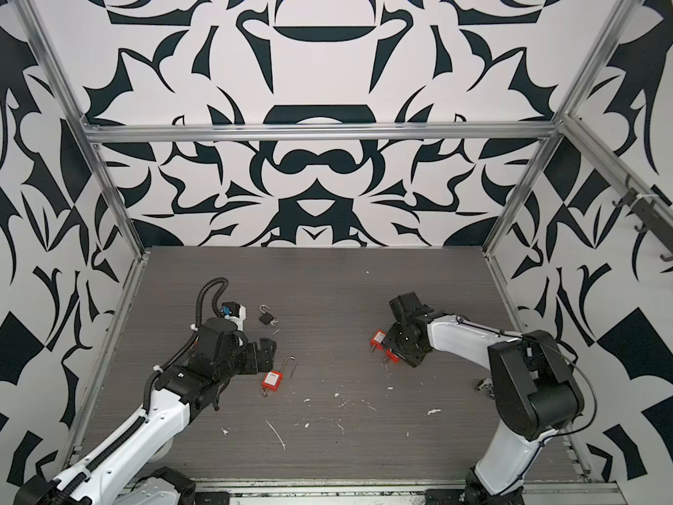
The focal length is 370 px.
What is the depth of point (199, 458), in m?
0.83
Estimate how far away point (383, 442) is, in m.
0.85
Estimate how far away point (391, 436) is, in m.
0.86
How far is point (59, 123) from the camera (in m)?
0.90
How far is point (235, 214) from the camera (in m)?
1.19
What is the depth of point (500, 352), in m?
0.52
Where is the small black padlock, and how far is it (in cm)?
(266, 317), 106.6 cm
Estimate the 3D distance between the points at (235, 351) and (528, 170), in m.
0.95
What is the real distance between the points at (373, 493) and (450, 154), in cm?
88.7
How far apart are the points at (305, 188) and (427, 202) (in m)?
0.39
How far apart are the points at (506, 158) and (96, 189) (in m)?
1.17
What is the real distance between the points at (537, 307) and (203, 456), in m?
0.97
